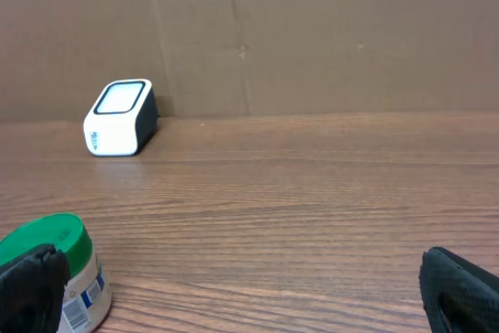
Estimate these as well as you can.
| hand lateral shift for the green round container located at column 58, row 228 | Left: 15.0 cm |
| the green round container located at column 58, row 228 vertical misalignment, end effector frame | Down: 11.2 cm |
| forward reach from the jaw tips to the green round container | 14.9 cm |
